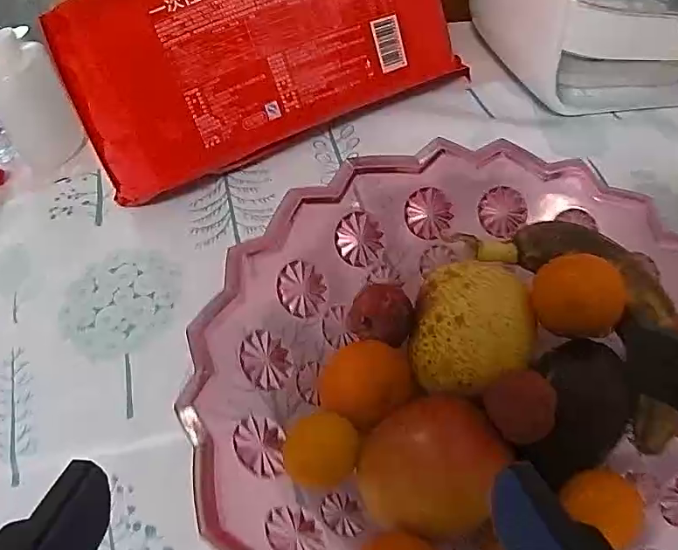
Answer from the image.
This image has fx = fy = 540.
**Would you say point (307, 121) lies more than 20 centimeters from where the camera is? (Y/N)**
Y

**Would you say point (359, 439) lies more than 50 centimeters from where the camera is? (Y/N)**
N

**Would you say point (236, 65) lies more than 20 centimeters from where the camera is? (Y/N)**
Y

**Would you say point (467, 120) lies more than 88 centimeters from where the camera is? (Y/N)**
N

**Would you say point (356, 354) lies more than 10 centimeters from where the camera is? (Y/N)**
Y

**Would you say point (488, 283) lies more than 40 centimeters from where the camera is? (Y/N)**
N

